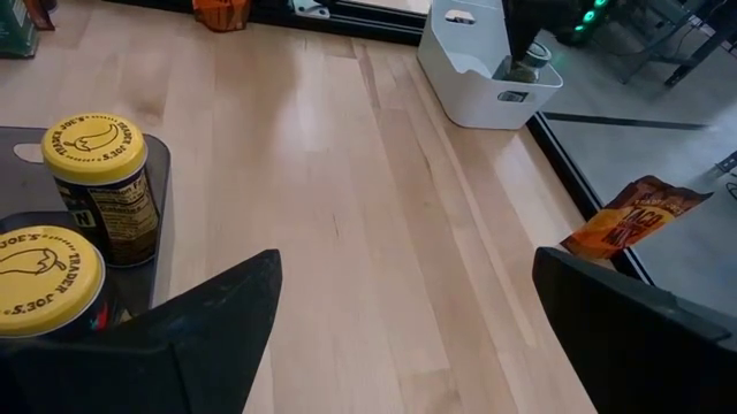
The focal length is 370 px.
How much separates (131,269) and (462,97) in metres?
0.406

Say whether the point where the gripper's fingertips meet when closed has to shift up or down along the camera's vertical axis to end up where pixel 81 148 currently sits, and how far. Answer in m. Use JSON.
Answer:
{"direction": "up", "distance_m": 0.049}

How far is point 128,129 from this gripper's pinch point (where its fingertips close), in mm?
199

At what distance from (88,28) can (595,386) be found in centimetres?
56.7

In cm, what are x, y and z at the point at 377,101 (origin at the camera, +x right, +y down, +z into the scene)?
(1.3, -13.6, 49.0)

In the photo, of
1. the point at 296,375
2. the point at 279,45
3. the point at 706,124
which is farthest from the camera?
the point at 706,124

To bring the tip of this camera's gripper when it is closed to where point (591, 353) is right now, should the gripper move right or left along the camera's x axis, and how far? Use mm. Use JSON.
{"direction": "right", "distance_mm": 40}

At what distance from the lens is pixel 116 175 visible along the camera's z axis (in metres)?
0.208

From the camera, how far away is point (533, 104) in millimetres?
495

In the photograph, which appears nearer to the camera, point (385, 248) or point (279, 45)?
point (385, 248)

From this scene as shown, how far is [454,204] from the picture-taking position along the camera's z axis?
1.363 ft

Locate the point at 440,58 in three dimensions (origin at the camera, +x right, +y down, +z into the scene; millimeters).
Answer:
(102, -204, 516)

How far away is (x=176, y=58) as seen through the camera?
0.438 metres

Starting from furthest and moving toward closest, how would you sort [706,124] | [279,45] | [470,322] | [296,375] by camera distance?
[706,124]
[279,45]
[470,322]
[296,375]

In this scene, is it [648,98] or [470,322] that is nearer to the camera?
[470,322]

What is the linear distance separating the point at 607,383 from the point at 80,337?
0.212 meters

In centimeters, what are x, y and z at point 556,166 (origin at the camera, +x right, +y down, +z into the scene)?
(25.7, -5.3, 50.3)

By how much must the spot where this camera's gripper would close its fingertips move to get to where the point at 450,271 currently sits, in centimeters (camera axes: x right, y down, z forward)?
(7.0, 4.6, 25.1)

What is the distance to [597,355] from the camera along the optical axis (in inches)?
3.21

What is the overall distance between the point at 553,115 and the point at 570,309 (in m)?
2.620

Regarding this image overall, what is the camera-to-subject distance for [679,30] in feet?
10.099

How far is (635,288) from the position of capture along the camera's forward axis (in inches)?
3.13

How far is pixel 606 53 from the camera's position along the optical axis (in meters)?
3.317

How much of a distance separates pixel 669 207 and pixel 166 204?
43.1cm

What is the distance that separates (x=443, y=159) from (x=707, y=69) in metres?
4.759

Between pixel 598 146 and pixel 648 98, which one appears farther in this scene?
pixel 648 98

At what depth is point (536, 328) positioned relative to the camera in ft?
1.140
